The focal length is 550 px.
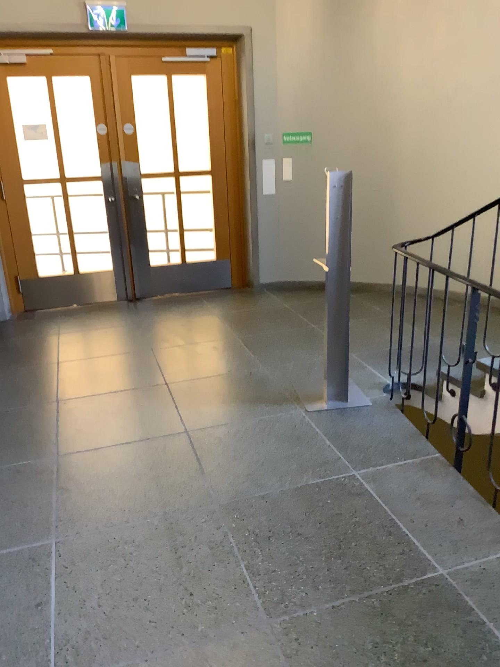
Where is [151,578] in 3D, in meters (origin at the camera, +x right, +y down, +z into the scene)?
(-0.36, 0.94, 2.06)

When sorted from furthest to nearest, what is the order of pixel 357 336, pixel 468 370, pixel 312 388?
pixel 357 336
pixel 312 388
pixel 468 370

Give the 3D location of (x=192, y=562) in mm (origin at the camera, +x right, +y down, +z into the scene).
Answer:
(-216, 909, 2129)

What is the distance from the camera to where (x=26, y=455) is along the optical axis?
2.90m

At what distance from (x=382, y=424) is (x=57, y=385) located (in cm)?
213

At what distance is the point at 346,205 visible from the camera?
309cm

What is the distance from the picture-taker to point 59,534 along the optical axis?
7.52ft

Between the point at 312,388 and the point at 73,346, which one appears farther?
the point at 73,346

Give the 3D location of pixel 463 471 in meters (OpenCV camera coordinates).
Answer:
(1.00, 0.68, 2.59)

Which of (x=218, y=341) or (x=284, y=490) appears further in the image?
(x=218, y=341)

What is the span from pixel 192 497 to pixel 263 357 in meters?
1.66

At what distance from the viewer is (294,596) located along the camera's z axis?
196cm

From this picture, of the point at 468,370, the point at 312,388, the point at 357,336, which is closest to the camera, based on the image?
the point at 468,370

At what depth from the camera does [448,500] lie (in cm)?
243

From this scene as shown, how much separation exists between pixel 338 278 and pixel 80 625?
6.91ft

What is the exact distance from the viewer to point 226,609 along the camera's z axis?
192cm

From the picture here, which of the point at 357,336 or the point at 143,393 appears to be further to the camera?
the point at 357,336

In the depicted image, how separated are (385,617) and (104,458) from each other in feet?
5.16

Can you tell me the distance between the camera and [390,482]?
2572 millimetres

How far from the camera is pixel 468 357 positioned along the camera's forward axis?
2520mm

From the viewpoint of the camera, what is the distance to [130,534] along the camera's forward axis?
2281 millimetres

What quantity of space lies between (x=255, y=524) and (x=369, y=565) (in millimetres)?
498

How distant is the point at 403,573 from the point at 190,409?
164 cm
